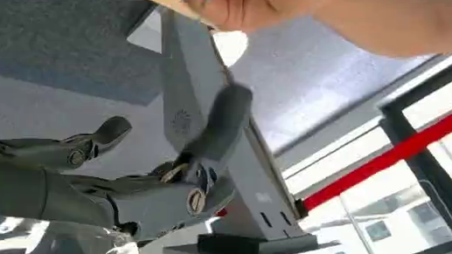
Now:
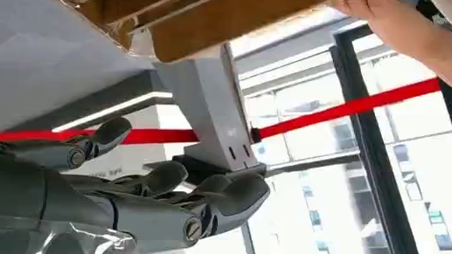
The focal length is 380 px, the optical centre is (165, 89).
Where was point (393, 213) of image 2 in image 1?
out of view
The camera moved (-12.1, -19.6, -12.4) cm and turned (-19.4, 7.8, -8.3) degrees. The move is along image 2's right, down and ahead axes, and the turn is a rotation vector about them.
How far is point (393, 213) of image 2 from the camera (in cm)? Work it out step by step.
In image 1: out of view, so can't triangulate
Depth by eye ≈ 274.1 cm
